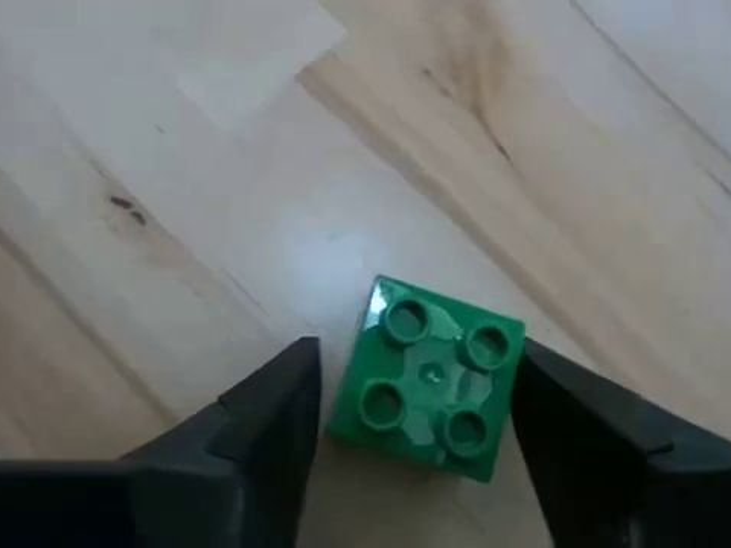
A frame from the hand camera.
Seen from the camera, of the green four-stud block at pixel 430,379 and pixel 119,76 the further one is pixel 119,76.
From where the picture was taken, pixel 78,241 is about 11cm away.
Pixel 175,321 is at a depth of 11cm.
